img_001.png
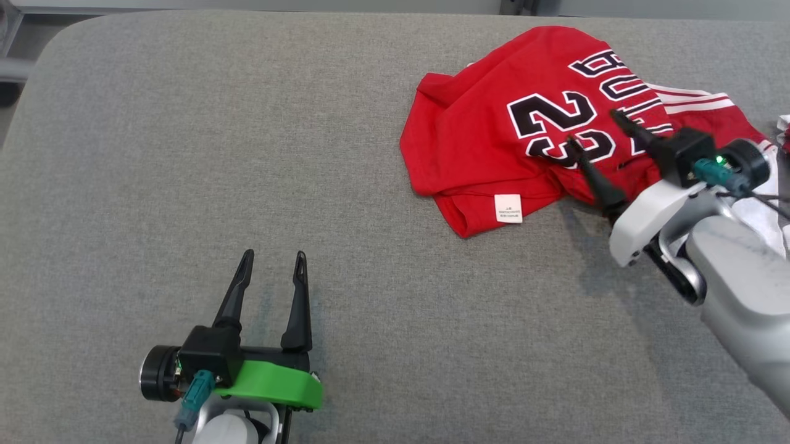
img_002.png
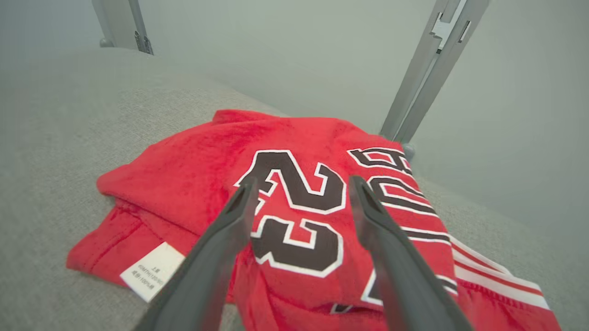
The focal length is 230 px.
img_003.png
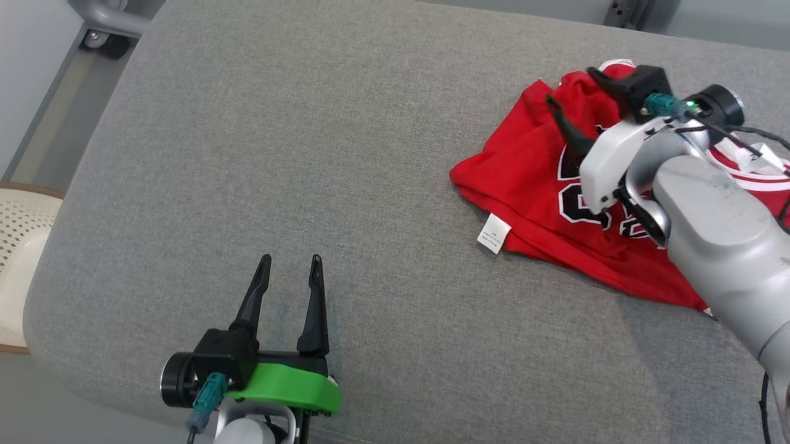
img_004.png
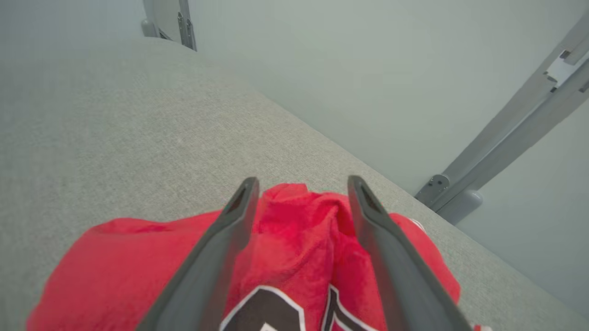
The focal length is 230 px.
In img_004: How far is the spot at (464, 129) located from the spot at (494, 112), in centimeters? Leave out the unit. 5.3
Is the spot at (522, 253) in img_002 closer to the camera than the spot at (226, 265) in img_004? no
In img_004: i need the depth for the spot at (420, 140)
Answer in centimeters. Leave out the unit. 47.1
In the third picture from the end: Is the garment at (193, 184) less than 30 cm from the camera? yes
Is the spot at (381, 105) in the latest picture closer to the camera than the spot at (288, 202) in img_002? no
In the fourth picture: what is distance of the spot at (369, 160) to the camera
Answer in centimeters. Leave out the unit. 58.0
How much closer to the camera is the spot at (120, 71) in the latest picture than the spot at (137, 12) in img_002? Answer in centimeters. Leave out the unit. 51.4
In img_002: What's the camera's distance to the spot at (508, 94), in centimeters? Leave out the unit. 39.1
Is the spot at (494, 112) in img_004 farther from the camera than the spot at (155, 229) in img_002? yes
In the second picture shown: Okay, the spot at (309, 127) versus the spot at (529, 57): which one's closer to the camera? spot at (309, 127)
